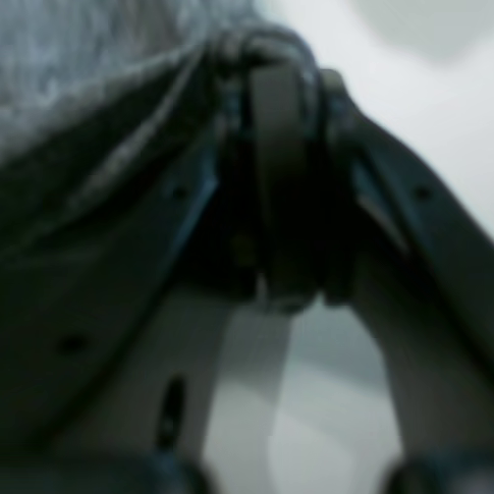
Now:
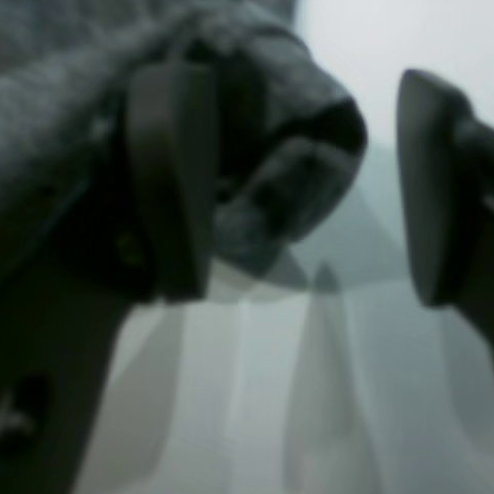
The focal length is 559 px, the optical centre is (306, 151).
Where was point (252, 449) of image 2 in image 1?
out of view
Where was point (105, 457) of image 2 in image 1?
out of view
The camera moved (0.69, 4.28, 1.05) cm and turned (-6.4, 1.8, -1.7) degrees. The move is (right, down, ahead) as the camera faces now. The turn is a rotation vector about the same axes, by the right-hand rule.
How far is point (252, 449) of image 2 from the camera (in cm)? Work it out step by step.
Same point in image 1: out of view, so can't triangulate
Depth ≈ 13.2 cm
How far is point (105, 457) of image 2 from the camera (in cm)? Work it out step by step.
Same point in image 1: out of view, so can't triangulate
Depth ≈ 12.8 cm
